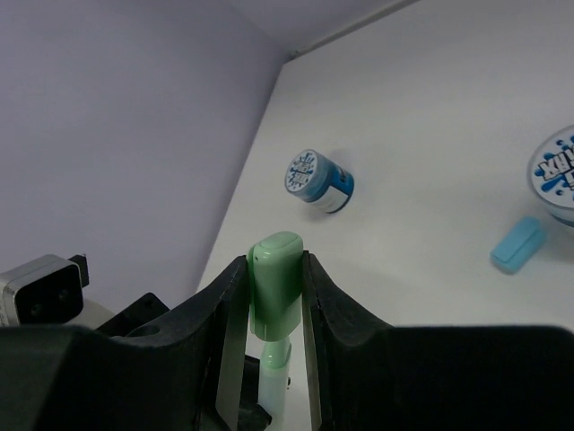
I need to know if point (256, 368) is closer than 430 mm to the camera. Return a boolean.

true

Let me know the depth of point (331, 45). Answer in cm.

Estimated at 66.7 cm.

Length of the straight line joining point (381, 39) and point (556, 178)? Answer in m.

Just about 0.415 m.

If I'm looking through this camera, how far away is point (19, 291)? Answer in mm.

Depth: 194 mm.

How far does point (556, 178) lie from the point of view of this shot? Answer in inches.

Somewhere near 8.8 in.

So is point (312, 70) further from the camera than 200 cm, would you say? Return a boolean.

false

